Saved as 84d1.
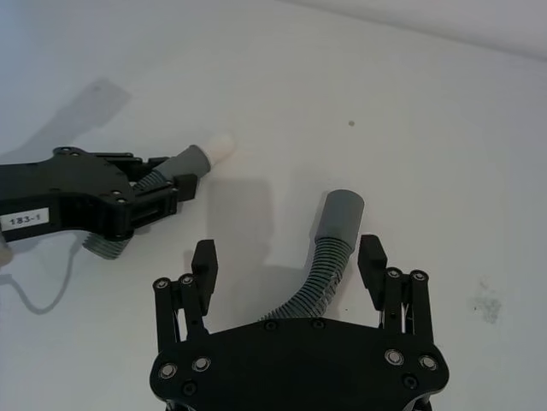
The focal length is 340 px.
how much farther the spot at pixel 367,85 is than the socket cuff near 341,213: 9 cm
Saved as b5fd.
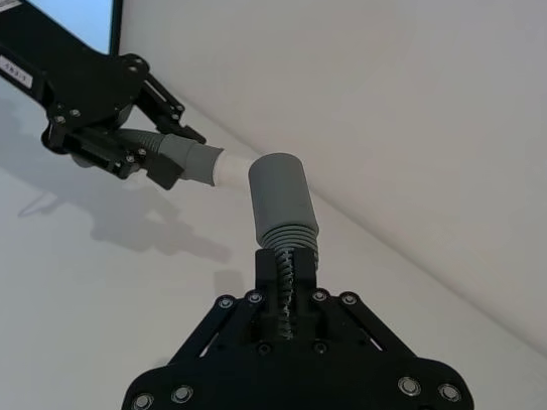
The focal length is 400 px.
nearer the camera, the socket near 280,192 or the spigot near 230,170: The socket
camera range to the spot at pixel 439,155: 40 cm
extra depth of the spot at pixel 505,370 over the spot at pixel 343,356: 24 cm
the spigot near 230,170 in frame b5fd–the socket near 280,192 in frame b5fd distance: 6 cm
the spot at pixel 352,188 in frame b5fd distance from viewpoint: 50 cm
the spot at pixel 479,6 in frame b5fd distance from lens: 33 cm
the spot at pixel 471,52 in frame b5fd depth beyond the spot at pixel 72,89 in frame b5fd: 13 cm
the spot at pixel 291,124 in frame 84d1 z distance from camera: 30 cm
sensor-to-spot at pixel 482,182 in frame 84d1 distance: 26 cm
